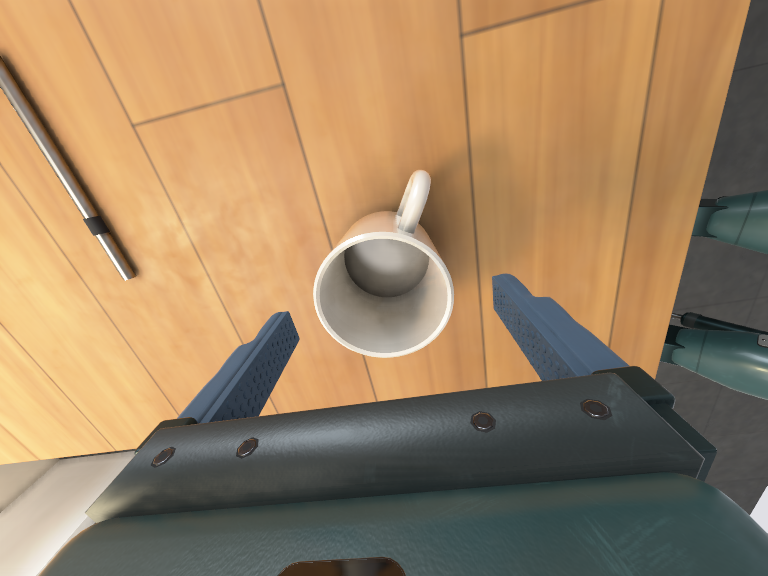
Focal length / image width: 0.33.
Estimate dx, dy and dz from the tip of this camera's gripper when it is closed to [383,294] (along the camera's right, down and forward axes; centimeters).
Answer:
(-0.3, -0.6, 11.6)

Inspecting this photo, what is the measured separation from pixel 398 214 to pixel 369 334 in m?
0.097

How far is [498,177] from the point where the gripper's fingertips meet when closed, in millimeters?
156

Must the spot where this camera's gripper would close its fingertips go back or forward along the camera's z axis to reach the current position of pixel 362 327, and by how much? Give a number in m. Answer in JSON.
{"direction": "forward", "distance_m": 0.063}

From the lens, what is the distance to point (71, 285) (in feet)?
0.927

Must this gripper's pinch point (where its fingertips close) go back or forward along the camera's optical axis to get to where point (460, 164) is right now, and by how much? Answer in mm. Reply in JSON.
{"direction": "forward", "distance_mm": 71}

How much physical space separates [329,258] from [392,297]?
114mm

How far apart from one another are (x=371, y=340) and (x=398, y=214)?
10.1 cm

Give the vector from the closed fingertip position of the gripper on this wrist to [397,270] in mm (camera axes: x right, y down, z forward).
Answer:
(10, -28, 105)

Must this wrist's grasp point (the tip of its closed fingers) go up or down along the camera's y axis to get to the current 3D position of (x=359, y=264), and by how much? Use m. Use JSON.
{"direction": "up", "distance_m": 0.034}

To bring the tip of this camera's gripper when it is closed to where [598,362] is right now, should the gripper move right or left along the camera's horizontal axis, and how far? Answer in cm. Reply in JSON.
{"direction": "right", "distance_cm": 5.7}

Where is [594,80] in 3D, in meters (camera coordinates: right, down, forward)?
(0.151, -0.149, 0.198)

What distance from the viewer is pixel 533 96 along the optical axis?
20.3 centimetres

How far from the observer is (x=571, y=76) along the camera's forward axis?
19.7cm

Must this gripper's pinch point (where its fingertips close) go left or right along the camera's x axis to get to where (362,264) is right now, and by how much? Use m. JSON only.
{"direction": "left", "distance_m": 0.023}

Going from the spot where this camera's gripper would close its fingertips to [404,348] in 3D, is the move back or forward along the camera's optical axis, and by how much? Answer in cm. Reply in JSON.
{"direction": "forward", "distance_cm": 4.1}

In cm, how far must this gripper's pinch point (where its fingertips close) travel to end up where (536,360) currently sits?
7.5

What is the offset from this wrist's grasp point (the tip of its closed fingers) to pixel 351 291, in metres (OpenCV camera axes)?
(-0.032, -0.009, 0.095)

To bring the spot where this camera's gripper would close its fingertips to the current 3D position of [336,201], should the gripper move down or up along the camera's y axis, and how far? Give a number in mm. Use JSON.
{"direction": "up", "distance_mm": 87}

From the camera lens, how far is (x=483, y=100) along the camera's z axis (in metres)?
0.205
